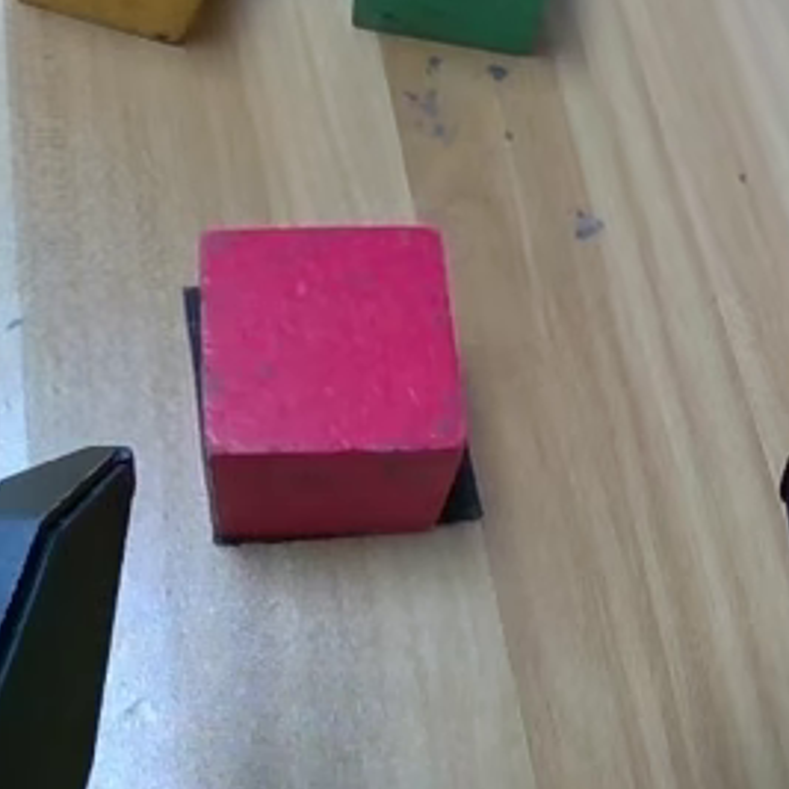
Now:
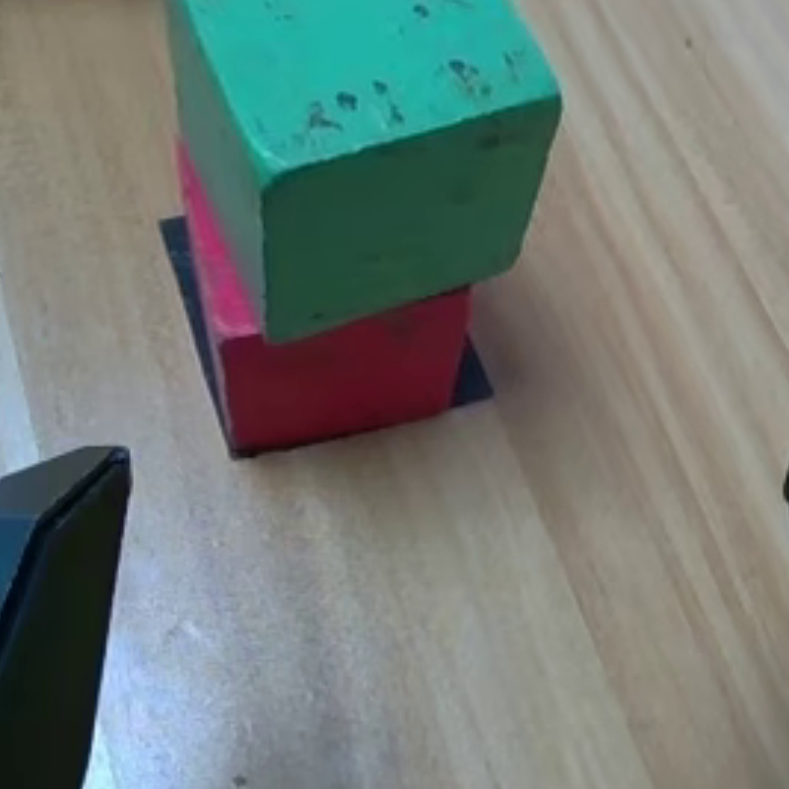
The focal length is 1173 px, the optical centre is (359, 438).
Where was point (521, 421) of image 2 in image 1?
[505, 552]
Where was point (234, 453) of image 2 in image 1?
[219, 539]
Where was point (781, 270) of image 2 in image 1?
out of view
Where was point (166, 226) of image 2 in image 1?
[190, 294]
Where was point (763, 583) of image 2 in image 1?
[714, 751]
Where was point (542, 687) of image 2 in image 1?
out of view
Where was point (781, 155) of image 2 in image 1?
out of view
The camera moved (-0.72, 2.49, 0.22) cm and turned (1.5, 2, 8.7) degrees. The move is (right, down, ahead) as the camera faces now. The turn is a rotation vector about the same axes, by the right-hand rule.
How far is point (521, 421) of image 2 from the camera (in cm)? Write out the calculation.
Same point in image 1: (505, 552)
Lens distortion: small
Without the rotation = (505, 552) rotated by (-1.5, -2, -8.7) degrees = (482, 562)
Parallax in y = 562 - 421 = 141 px
Pixels from centre = 562 - 438 = 124 px
Depth = (focal length * move down - pixels from centre * move ahead) / parallax = (1173 * 2.49 - 124 * 0.22) / 141 = (2920.77 - 27.28) / 141 = 2893.49 / 141 = 20.5 cm
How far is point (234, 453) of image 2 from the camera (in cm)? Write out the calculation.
Same point in image 1: (219, 539)
Lens distortion: small
Without the rotation = (219, 539) rotated by (-1.5, -2, -8.7) degrees = (196, 594)
Parallax in y = 594 - 453 = 141 px
Pixels from centre = 594 - 438 = 156 px
Depth = (focal length * move down - pixels from centre * move ahead) / parallax = (1173 * 2.49 - 156 * 0.22) / 141 = (2920.77 - 34.32) / 141 = 2886.45 / 141 = 20.5 cm
